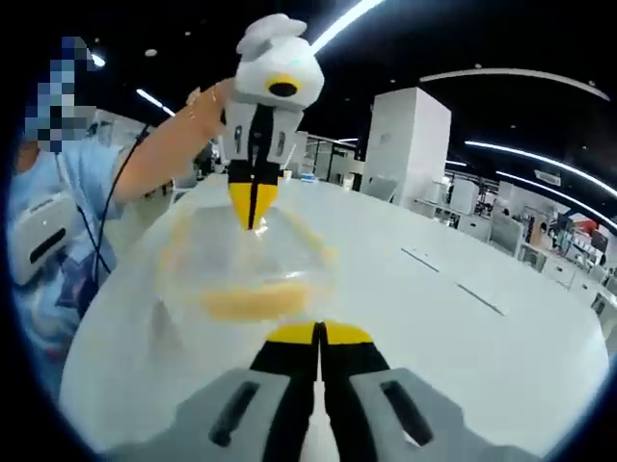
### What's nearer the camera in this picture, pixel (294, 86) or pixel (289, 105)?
Pixel (294, 86).

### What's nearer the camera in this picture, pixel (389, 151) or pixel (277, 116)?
Pixel (277, 116).

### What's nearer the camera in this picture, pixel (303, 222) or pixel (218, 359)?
Pixel (218, 359).

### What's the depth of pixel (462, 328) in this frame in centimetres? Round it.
About 19 centimetres.

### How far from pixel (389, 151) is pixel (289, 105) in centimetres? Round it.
About 325 centimetres.

